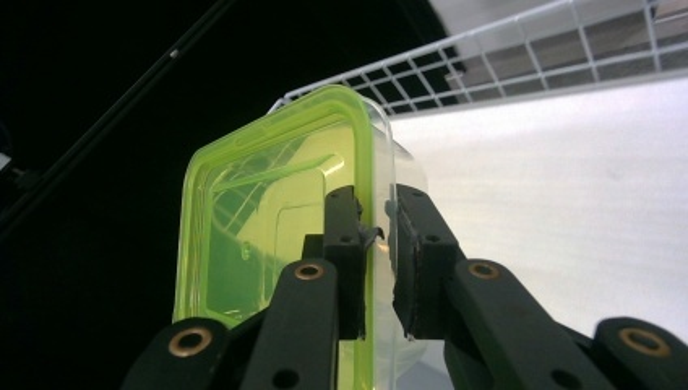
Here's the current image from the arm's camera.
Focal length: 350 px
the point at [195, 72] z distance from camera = 1.110 meters
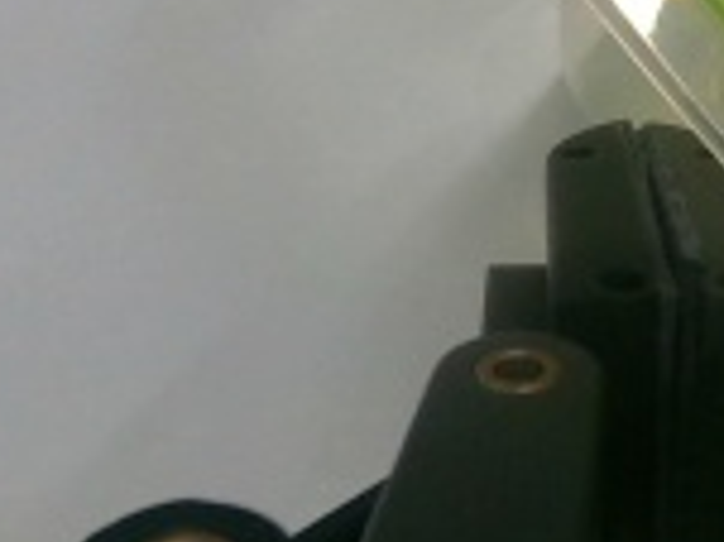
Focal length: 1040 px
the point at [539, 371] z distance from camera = 0.079 meters
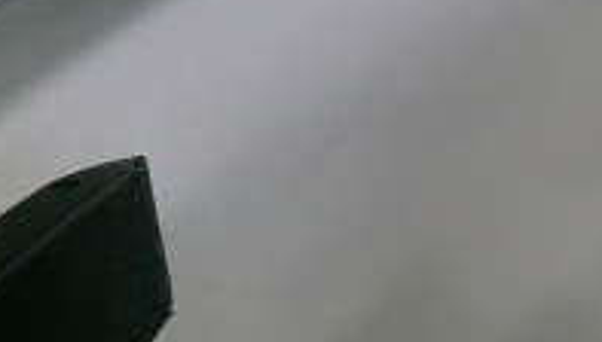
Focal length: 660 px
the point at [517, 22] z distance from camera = 0.162 meters
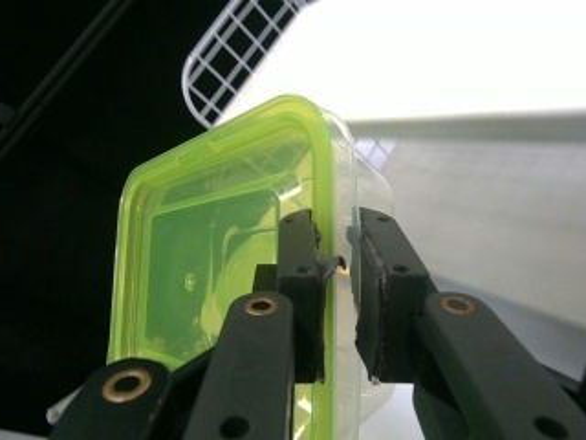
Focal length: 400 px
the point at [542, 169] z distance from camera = 0.317 meters
